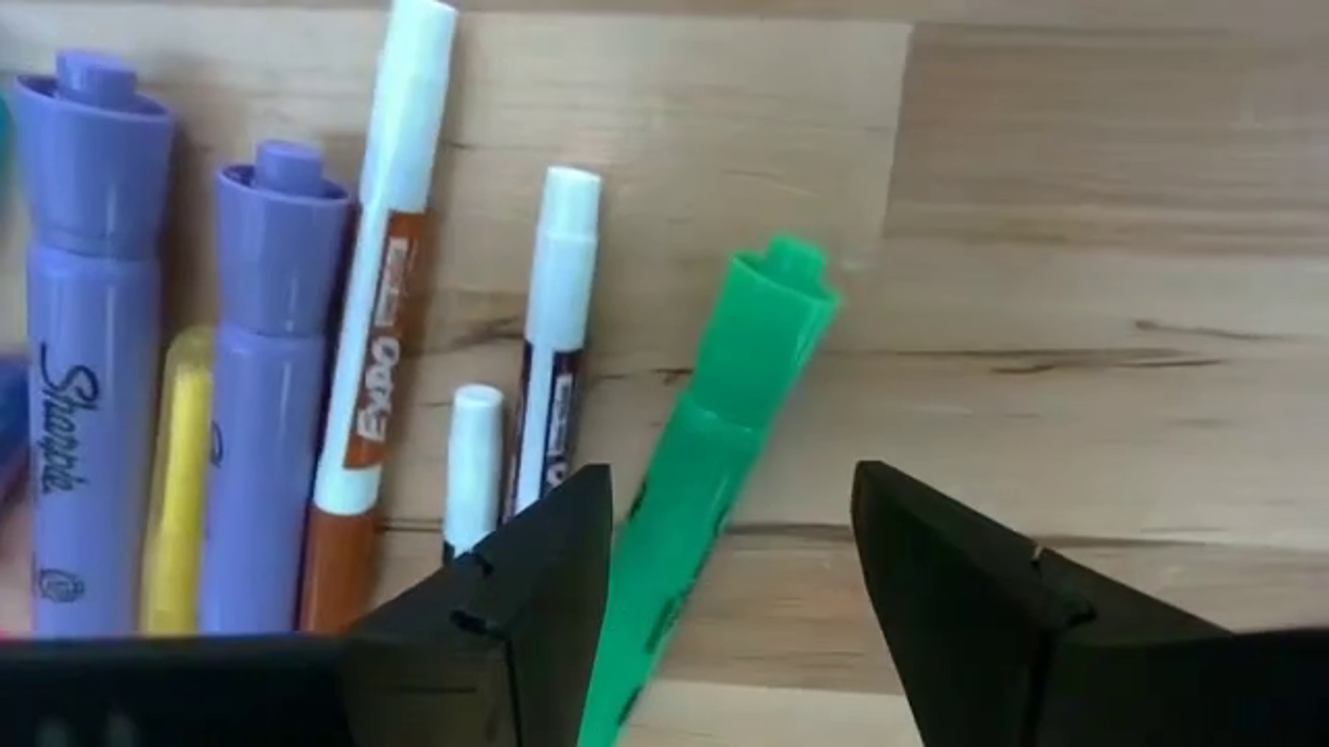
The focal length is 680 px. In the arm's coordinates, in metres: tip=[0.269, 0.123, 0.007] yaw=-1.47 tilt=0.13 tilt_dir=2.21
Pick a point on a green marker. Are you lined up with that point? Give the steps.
Green marker: pixel (717, 445)
Going straight down, the gripper lands at: (740, 469)
Error right in the picture ~ -0.004 m
Error up in the picture ~ 0.004 m
Picture right, in the arm's axes = (cos(yaw), sin(yaw)) = (cos(-1.47), sin(-1.47)) = (0.101, -0.995)
Picture up, in the arm's axes = (-sin(yaw), cos(yaw)) = (0.995, 0.101)
Move = error right * picture right + error up * picture up = -0.004 * (0.101, -0.995) + 0.004 * (0.995, 0.101) = (0.004, 0.004) m
New position = tip + move = (0.269, 0.123) + (0.004, 0.004) = (0.273, 0.127) m
Distance to move = sqrt(0.004**2 + 0.004**2) = 0.006 m
Lined up (within 0.02 m)? 0.006 < 0.02, so yes
